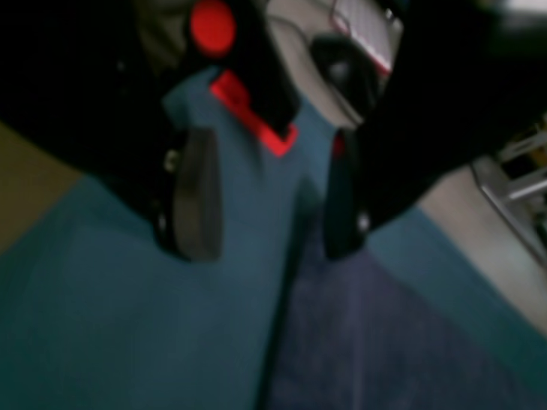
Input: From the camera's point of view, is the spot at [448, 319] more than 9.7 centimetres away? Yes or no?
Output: Yes
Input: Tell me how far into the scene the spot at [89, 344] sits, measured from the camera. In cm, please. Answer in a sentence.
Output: The range from the camera to the spot at [89, 344] is 8.7 centimetres.
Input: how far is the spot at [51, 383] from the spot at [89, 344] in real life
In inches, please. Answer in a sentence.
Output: The distance separating the spot at [89, 344] and the spot at [51, 383] is roughly 0.4 inches.
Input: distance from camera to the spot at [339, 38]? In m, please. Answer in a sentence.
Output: The distance from the camera to the spot at [339, 38] is 0.330 metres.
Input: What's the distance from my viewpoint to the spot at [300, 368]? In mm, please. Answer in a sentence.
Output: The spot at [300, 368] has a depth from the camera of 128 millimetres.
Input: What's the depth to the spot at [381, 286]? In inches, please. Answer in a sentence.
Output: In this image, the depth of the spot at [381, 286] is roughly 7.9 inches.
